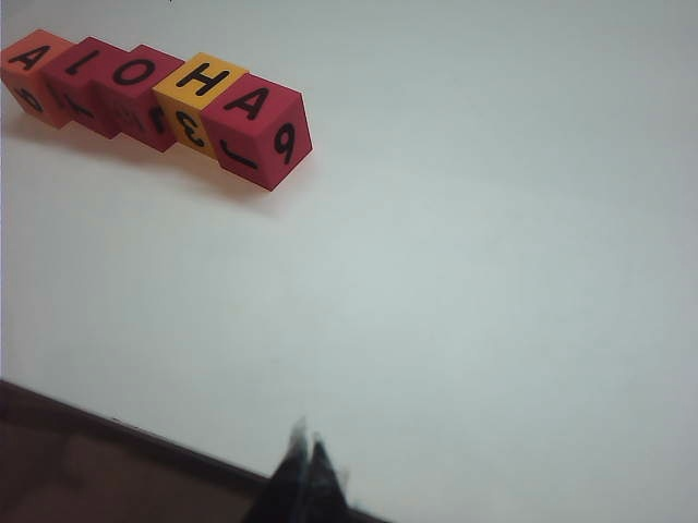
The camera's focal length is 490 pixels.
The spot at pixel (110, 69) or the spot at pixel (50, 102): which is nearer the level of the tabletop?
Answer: The spot at pixel (50, 102) is lower.
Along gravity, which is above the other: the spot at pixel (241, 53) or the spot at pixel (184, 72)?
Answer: It's the spot at pixel (184, 72).
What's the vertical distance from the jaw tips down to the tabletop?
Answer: The drop is 15.9 cm.
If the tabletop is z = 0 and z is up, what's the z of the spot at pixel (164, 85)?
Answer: It's 5.0 cm up.
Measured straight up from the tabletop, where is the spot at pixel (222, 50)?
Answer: It's 0.0 cm up.
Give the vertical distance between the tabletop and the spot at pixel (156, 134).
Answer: It's 1.6 cm up.
